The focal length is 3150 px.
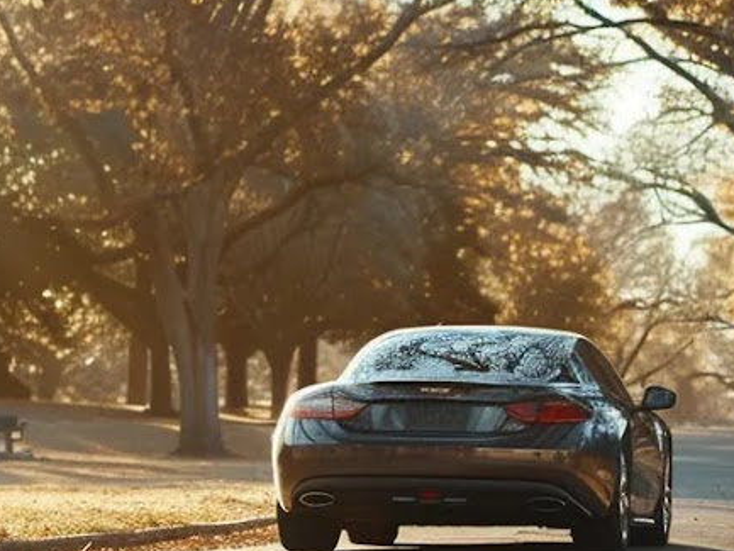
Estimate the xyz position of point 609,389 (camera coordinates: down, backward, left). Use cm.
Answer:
(70, -1928, -149)

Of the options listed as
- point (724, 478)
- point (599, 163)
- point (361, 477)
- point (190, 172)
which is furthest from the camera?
point (599, 163)

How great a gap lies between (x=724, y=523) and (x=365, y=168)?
29357 mm

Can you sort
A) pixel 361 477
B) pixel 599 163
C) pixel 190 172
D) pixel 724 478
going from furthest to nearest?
pixel 599 163 > pixel 190 172 > pixel 724 478 > pixel 361 477

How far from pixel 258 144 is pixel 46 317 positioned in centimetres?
2555

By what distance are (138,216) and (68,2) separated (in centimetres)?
381

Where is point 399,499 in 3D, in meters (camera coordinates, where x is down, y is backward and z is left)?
(1.28, -18.02, -0.18)

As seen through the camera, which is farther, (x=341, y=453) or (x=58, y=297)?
(x=58, y=297)

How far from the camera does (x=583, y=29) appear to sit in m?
39.8

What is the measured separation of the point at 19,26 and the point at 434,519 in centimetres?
3389

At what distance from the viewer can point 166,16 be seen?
4775 cm

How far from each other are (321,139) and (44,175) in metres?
16.3

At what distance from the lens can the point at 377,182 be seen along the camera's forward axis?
2429 inches

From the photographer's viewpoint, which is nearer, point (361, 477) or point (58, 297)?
point (361, 477)

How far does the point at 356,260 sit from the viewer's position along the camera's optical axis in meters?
70.7

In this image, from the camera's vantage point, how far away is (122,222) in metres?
54.9

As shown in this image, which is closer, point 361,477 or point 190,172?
point 361,477

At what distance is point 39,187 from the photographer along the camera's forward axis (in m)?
67.6

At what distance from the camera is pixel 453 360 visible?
18.7 meters

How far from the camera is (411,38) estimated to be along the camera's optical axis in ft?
170

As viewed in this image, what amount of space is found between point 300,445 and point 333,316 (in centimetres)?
5711

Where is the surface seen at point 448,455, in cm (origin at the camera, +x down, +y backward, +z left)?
(102, -1789, -46)

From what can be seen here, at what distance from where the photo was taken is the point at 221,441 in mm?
52905
